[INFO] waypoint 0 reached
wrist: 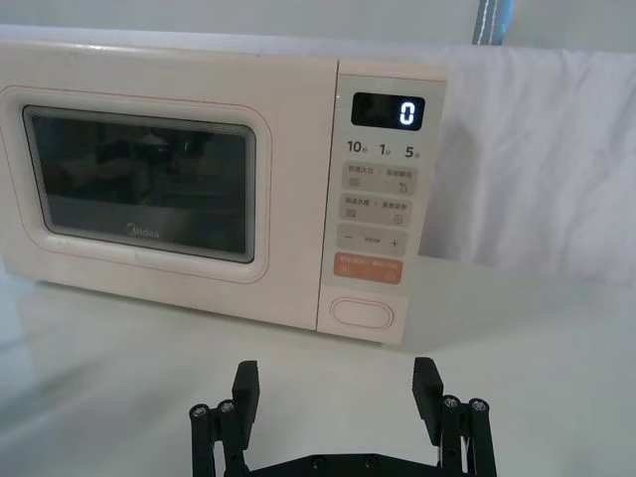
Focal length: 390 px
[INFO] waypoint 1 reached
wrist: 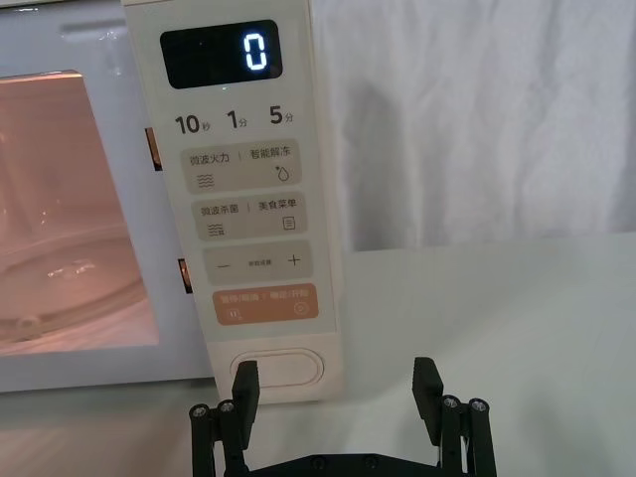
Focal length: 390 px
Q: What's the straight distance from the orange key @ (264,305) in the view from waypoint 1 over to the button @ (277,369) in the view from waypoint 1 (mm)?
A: 46 mm
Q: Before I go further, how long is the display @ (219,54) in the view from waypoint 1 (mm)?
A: 52 mm
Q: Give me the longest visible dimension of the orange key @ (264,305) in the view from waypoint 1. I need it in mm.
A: 59 mm
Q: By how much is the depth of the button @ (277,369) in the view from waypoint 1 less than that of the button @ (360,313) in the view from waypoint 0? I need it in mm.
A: 117 mm
